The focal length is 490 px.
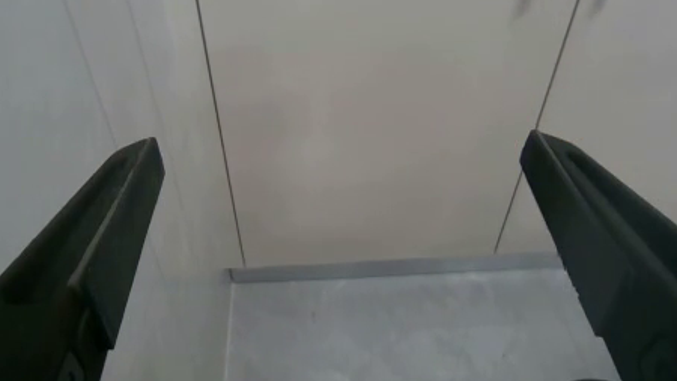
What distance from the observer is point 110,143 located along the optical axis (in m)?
0.322

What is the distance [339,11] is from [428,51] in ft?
0.369

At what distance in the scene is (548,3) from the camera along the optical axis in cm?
52.4

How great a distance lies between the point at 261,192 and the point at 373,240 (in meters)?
0.198

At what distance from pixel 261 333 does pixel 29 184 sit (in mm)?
636

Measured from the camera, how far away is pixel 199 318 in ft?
1.969

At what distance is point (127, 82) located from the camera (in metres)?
0.347

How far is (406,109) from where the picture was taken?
23.38 inches

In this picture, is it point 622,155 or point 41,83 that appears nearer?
point 41,83

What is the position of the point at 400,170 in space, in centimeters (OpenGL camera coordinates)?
(8.2, 2.7, -66.3)

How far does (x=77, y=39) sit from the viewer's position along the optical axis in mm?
273

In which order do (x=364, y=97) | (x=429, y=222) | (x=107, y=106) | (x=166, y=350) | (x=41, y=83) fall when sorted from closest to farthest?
(x=41, y=83)
(x=107, y=106)
(x=166, y=350)
(x=364, y=97)
(x=429, y=222)

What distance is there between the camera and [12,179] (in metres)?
0.218

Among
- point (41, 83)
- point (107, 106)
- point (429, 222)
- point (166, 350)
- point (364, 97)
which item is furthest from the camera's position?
point (429, 222)

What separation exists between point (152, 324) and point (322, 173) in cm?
30.0

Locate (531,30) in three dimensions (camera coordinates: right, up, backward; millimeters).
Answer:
(211, 175, -544)

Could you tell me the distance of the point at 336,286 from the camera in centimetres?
88.5

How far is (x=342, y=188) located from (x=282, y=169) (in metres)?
0.090

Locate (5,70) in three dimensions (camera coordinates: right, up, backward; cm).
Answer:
(-15.1, 5.4, -21.0)

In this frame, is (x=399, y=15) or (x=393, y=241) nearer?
(x=399, y=15)

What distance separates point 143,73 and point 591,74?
0.497m

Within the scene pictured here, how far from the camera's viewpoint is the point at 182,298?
0.518 meters

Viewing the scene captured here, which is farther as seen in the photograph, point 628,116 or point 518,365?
point 518,365
